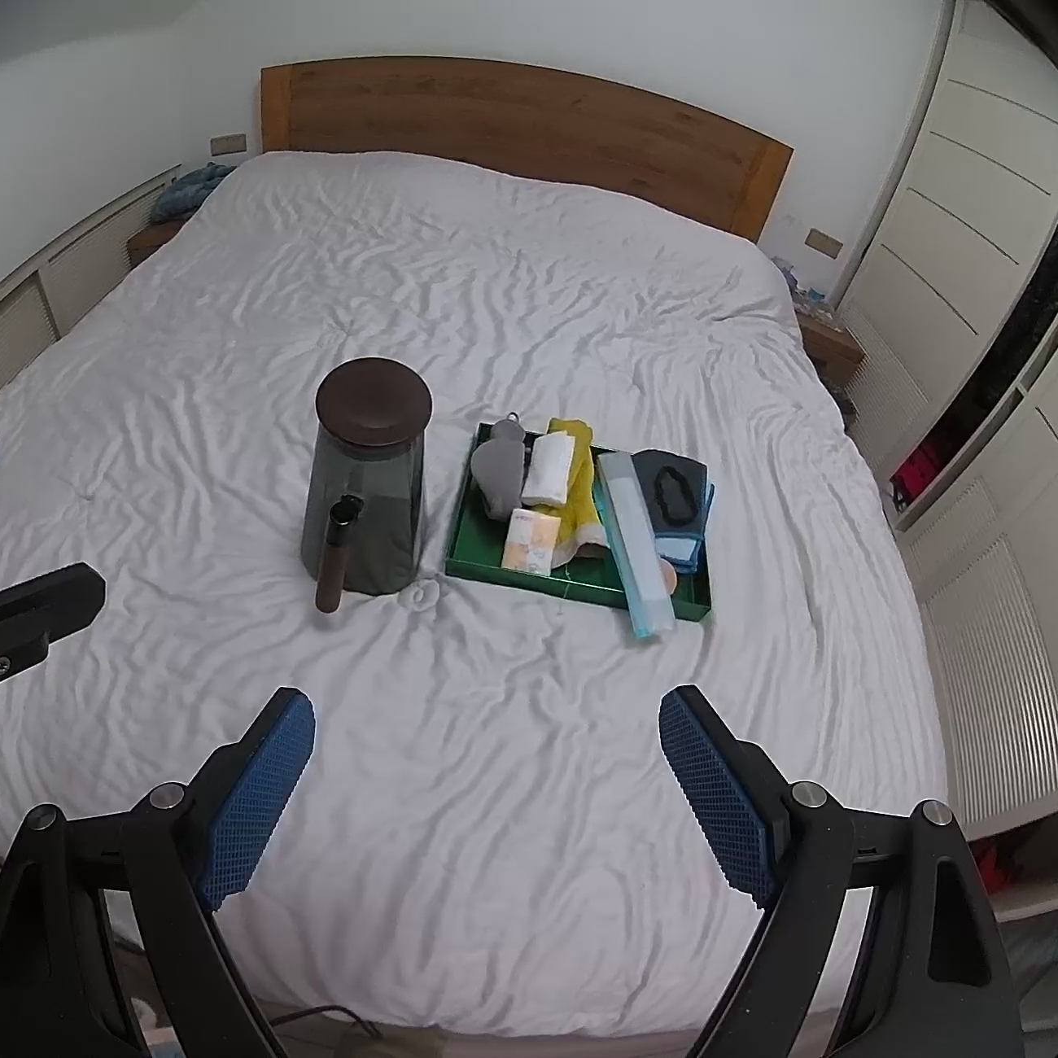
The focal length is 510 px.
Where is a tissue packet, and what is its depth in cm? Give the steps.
Location: (528, 542)
Endpoints: (524, 572), (537, 511)
Span in the image = √((537 - 524)² + (572 - 511)²) = 62 px
Real span ≈ 6.8 cm
Distance from the camera = focal length · real span / span in the image = 510 · 6.8 / 62 = 55.9 cm
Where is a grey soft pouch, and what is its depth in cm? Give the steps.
Location: (500, 477)
Endpoints: (470, 467), (526, 467)
Span in the image = 526 - 470 = 56 px
Real span ≈ 6.6 cm
Distance from the camera = focal length · real span / span in the image = 510 · 6.6 / 56 = 60.1 cm
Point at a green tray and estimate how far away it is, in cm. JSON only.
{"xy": [530, 583], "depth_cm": 54.7}
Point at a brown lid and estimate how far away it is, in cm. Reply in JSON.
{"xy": [373, 400], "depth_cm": 36.9}
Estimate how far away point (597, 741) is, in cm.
46.6
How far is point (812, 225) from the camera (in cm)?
137.7
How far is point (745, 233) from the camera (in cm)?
140.0
